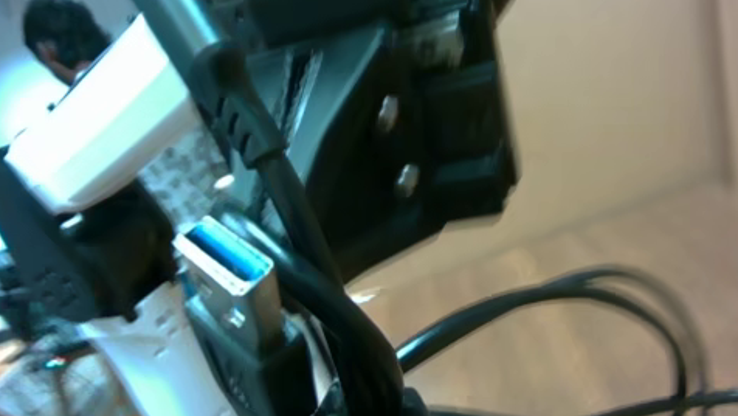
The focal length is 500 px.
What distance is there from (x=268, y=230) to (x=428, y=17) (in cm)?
9.1

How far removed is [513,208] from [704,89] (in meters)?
0.373

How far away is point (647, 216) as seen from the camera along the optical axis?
88.9cm

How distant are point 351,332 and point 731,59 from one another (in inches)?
35.70

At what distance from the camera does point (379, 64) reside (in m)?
0.132

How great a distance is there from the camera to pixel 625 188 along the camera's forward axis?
916mm

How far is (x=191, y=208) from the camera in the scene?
1366mm

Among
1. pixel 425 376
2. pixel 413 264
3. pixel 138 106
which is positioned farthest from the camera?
pixel 413 264

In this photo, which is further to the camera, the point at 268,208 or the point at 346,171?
the point at 346,171

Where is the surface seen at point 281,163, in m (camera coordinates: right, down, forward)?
(-0.016, -0.008, 0.094)

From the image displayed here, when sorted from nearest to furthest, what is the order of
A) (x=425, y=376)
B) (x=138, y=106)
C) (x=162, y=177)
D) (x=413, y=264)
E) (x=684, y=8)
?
(x=138, y=106), (x=425, y=376), (x=684, y=8), (x=413, y=264), (x=162, y=177)

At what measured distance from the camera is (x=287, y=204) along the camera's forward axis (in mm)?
95

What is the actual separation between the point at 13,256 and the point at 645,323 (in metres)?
0.691

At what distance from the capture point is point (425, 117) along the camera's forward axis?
0.516 ft

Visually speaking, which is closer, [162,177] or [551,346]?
[551,346]

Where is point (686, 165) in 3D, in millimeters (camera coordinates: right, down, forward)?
(575, -77, 887)

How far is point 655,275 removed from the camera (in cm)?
72.9

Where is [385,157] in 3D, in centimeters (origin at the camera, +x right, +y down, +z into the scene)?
(0.5, -1.4, 14.3)

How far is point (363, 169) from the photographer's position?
137mm

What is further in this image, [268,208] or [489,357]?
[489,357]

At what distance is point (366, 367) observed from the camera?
0.281 ft

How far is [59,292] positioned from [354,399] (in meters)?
0.343

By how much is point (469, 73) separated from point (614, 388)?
1.813ft
